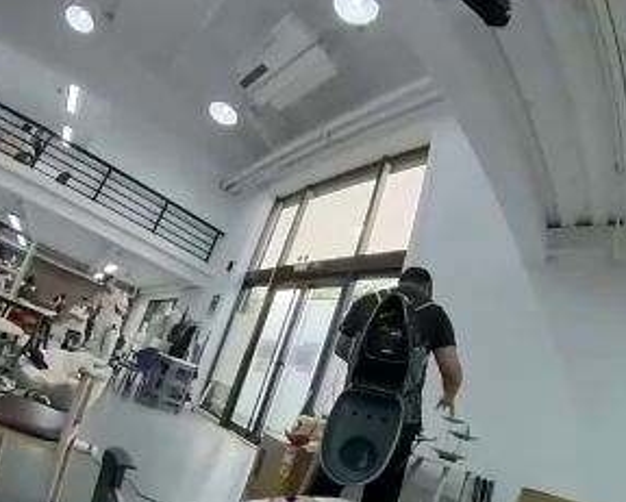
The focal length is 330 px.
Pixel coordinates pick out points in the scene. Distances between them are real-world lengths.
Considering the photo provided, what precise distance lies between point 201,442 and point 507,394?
2.959 meters

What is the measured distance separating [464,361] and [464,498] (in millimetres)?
1035

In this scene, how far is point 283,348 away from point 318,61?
13.268 ft

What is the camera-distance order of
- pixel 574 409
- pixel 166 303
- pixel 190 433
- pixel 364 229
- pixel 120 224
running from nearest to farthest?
1. pixel 574 409
2. pixel 190 433
3. pixel 364 229
4. pixel 120 224
5. pixel 166 303

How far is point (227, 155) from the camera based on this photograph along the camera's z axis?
22.995 ft

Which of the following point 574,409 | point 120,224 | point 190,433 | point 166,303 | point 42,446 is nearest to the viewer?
point 42,446

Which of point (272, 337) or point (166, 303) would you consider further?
point (166, 303)

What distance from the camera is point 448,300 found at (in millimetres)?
2735

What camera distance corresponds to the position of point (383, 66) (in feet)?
14.745

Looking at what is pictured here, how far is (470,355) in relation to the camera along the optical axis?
2.343 metres

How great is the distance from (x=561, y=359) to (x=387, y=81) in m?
4.217

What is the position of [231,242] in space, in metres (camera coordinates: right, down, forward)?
(-1.622, -0.205, 6.524)

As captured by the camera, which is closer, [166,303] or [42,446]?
[42,446]

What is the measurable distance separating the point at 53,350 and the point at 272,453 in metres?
2.374

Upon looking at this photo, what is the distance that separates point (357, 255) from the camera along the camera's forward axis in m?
4.238

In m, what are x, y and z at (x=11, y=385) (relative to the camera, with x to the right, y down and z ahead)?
(-2.399, 0.932, 1.835)

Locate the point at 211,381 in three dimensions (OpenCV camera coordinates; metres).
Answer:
(-1.716, 2.160, 5.033)

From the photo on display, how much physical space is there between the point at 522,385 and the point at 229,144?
6.517 meters

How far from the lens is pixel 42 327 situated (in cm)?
296.2

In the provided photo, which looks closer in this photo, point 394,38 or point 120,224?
point 394,38

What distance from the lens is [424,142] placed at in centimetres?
454.1

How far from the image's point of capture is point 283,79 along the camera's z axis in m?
4.974

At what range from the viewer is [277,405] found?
12.499 feet
